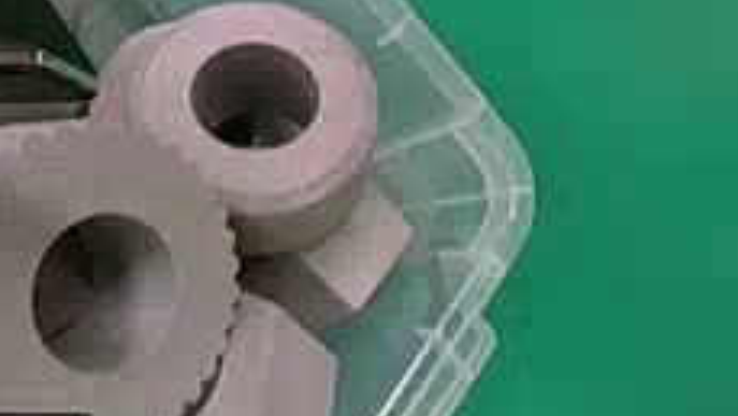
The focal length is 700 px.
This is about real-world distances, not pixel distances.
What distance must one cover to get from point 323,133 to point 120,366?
0.112 m

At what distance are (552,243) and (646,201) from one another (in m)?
0.108

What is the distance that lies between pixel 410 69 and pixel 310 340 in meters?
0.120

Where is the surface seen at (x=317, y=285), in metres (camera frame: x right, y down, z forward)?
(-0.023, 0.035, 0.314)

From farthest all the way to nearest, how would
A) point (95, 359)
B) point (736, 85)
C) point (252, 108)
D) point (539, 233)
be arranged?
point (736, 85)
point (539, 233)
point (252, 108)
point (95, 359)

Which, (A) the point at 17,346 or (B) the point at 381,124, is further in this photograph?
(B) the point at 381,124

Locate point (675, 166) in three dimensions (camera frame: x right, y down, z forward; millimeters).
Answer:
(258, -35, 580)

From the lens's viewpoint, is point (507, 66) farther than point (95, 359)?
Yes

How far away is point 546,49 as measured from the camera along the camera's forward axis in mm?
530

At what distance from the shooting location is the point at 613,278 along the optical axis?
53.1 centimetres

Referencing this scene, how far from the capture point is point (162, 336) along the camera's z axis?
0.755 feet

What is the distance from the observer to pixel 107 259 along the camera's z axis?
256mm

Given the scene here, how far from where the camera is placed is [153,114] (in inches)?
10.59

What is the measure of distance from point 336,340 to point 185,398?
4.20 inches

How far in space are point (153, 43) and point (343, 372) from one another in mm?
166

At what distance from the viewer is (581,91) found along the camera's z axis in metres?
0.542

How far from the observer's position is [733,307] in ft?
1.950

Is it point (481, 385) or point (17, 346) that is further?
point (481, 385)

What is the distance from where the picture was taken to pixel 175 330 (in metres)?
0.233

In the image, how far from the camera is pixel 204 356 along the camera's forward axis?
24.0cm

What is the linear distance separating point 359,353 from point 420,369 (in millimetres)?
40

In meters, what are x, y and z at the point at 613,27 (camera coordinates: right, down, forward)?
(0.198, -0.145, 0.566)

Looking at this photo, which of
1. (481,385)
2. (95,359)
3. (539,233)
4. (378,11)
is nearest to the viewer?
(95,359)
